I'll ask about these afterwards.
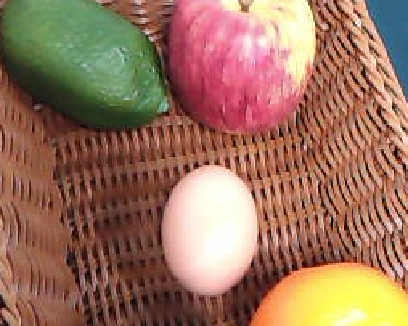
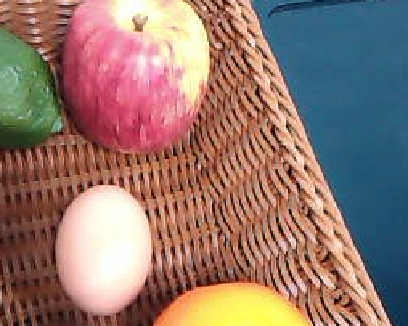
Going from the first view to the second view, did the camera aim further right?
Yes.
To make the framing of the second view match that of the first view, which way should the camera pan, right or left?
Left.
